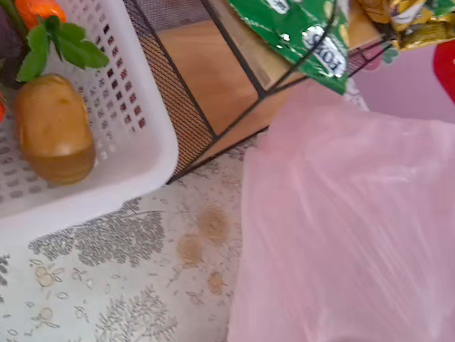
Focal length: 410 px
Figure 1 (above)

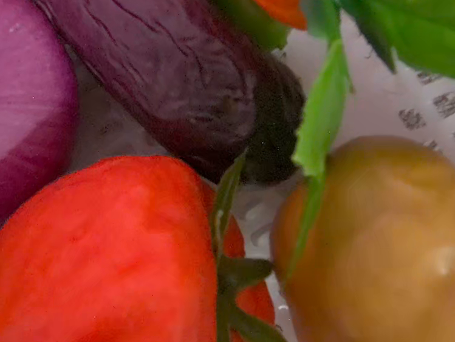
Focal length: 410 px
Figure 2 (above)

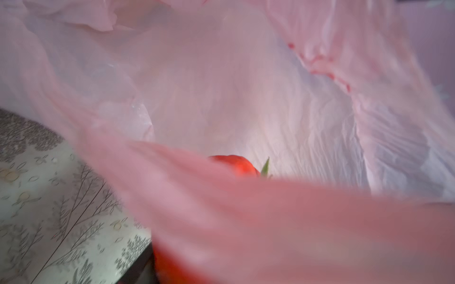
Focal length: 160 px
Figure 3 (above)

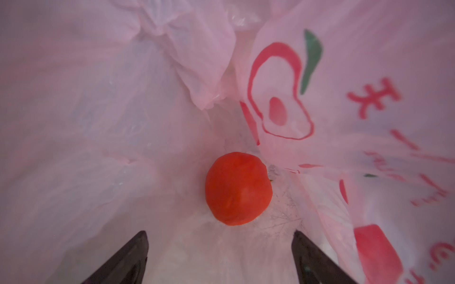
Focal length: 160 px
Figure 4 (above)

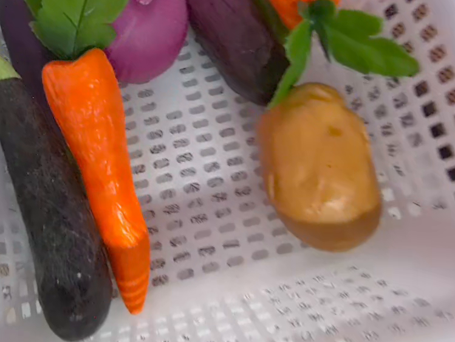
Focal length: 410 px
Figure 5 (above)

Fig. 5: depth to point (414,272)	0.221 meters.
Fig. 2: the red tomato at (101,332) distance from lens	0.070 meters.
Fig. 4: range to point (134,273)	0.081 meters.
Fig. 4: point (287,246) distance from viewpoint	0.172 meters.
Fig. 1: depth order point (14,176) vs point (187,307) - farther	Point (187,307).
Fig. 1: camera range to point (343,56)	0.318 meters.
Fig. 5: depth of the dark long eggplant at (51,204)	0.205 meters.
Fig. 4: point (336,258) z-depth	0.181 meters.
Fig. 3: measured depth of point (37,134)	0.188 meters.
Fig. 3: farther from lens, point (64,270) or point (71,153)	Point (71,153).
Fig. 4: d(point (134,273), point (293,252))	0.087 meters.
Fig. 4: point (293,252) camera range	0.092 meters.
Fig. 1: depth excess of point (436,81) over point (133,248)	0.309 meters.
